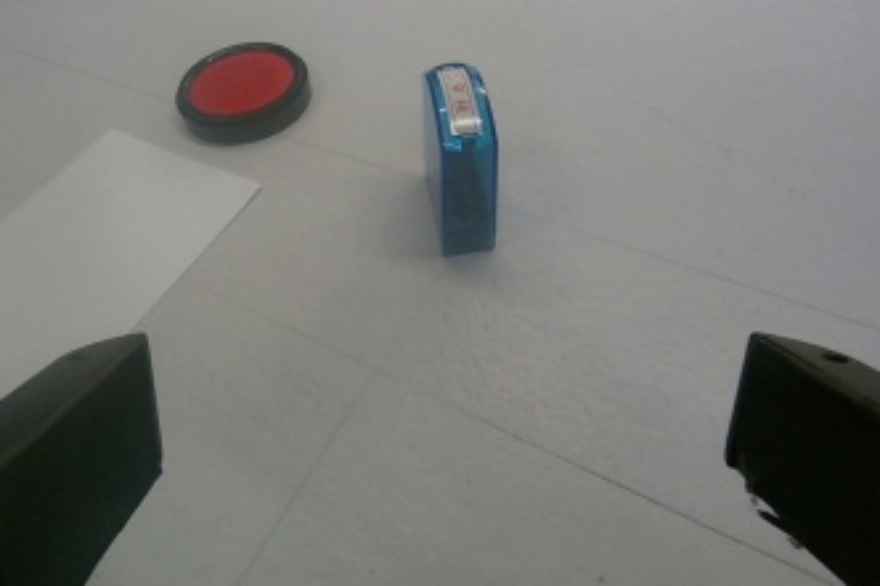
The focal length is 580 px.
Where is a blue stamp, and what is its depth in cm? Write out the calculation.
Pixel: (462, 157)
Edge pixels: (459, 64), (466, 252)
Apparent span = √((466 - 459)² + (252 - 64)²) = 188 px
Real span ≈ 6.9 cm
Depth = focal length · real span / apparent span = 580 · 6.9 / 188 = 21.3 cm
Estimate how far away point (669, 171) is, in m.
0.246
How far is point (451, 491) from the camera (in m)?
0.181
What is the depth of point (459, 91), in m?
0.199
